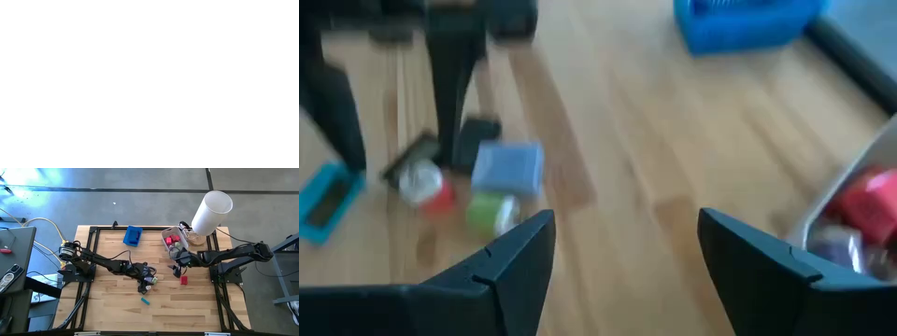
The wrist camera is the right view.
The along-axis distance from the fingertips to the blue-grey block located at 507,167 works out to 15.3 cm.
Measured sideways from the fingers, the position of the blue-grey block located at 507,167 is 9.6 cm left.
